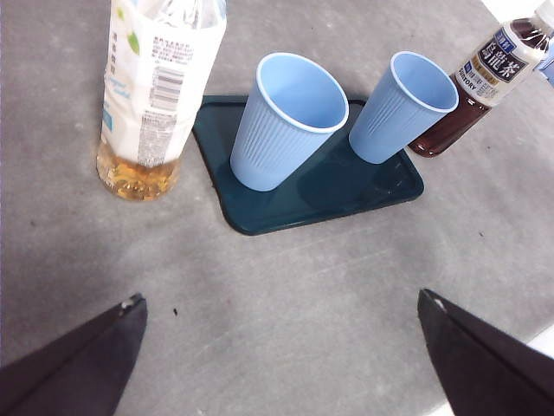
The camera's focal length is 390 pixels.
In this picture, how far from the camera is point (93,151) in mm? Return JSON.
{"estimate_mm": 340}

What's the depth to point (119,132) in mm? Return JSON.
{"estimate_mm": 270}

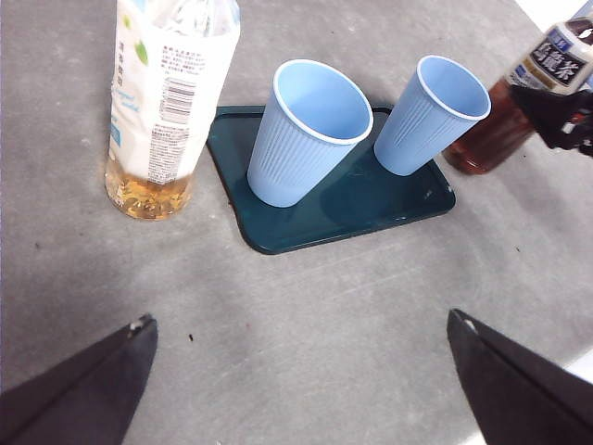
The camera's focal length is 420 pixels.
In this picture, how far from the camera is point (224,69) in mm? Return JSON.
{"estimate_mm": 233}

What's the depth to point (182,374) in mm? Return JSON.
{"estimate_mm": 289}

